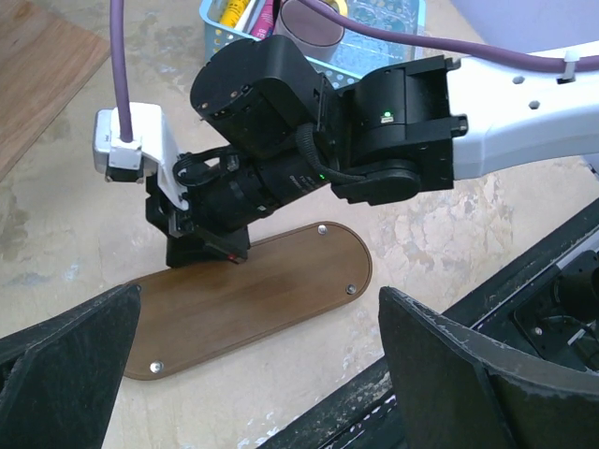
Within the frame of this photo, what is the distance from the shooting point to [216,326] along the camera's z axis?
0.41 meters

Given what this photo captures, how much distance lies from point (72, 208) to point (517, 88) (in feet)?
1.41

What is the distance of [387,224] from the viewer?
1.790 ft

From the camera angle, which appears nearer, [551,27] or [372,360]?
[372,360]

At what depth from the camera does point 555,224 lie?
0.64m

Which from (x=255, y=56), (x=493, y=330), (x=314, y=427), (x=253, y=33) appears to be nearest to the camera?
(x=255, y=56)

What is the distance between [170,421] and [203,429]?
0.03 metres

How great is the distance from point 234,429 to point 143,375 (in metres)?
0.11

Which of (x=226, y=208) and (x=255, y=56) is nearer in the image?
(x=255, y=56)

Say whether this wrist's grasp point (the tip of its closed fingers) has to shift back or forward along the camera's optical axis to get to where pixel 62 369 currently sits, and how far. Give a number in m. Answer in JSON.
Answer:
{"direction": "back", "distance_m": 0.056}

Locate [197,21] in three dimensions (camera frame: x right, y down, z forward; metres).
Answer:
(-0.152, -0.298, 0.585)

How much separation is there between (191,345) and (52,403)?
320 mm

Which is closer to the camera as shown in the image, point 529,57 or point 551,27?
point 529,57

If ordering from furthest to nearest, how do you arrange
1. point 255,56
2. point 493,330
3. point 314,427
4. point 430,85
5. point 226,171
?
point 493,330 → point 314,427 → point 226,171 → point 430,85 → point 255,56

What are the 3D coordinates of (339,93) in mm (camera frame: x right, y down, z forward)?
(27, -92, 285)

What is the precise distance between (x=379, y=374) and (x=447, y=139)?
1.052 ft

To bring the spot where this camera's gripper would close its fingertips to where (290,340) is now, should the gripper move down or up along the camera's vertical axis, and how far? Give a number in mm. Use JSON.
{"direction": "down", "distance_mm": 104}

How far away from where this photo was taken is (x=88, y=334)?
0.344ft

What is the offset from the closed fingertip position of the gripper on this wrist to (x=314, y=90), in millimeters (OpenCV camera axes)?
(25, -109, 106)

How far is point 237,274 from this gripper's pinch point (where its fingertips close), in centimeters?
29.3

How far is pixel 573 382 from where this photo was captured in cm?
6.6

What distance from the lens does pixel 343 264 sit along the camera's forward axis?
18.73 inches

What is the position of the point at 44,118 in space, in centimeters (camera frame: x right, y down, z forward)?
(-29.7, -12.3, 45.0)

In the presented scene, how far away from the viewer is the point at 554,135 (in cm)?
23.5

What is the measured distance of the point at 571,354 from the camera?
0.54m

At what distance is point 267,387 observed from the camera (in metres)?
0.42

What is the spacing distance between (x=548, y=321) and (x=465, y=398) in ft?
1.83
